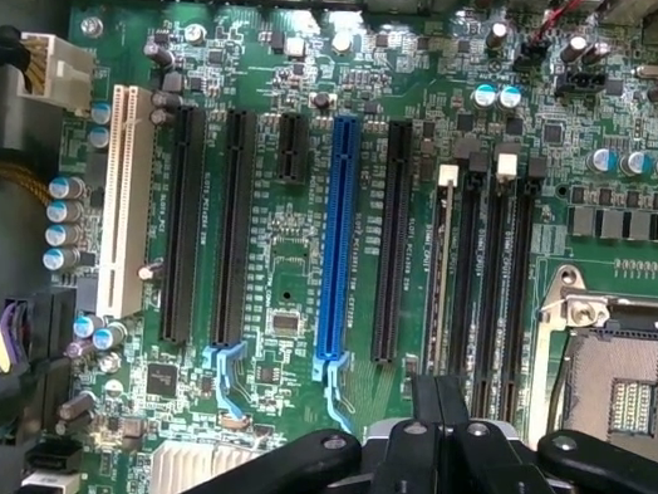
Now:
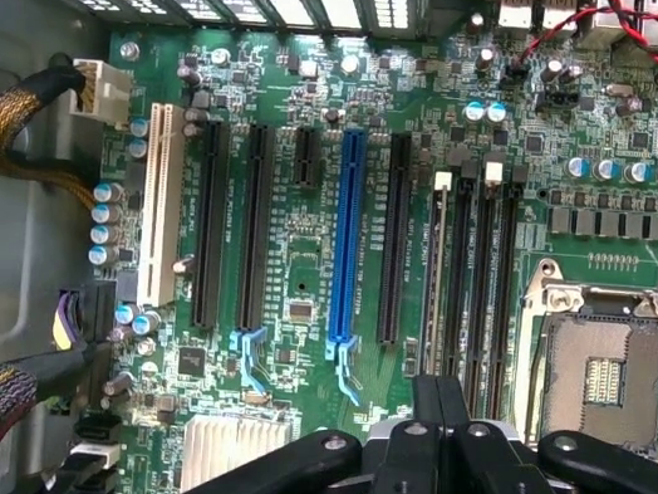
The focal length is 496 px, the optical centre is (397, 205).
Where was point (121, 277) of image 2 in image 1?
[81, 283]
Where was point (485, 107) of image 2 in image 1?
[497, 91]
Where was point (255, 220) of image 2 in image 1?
[233, 219]
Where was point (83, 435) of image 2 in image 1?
[36, 464]
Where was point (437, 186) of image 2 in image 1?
[442, 181]
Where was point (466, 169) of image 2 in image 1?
[475, 161]
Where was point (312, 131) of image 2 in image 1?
[297, 117]
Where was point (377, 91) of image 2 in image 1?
[373, 72]
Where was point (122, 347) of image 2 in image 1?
[83, 363]
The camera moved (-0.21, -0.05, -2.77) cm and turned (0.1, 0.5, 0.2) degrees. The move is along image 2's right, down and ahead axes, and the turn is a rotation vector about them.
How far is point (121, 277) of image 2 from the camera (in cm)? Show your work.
In image 1: (81, 283)
Lens distortion: small
Without the rotation = (81, 283) rotated by (-0.1, -0.5, -0.2) degrees = (75, 285)
Shift in x = 75 - 121 = -46 px
Pixels from centre = 75 - 397 = -322 px
Depth = (focal length · move right - pixels from centre · move ahead) / shift = (496 · (-0.21) - (-322) · (-2.77)) / (-46) = (-104.16 - 891.94) / (-46) = -996.1 / (-46) = 21.7 cm
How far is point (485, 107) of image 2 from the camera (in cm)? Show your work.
In image 1: (497, 91)
Lens distortion: small
Without the rotation = (497, 91) rotated by (-0.1, -0.5, -0.2) degrees = (492, 92)
Shift in y = 92 - 107 = -15 px
Pixels from centre = 92 - 205 = -113 px
Depth = (focal length · move down - pixels from centre · move ahead) / shift = (496 · (-0.05) - (-113) · (-2.77)) / (-15) = (-24.8 - 313.01) / (-15) = -337.81 / (-15) = 22.5 cm
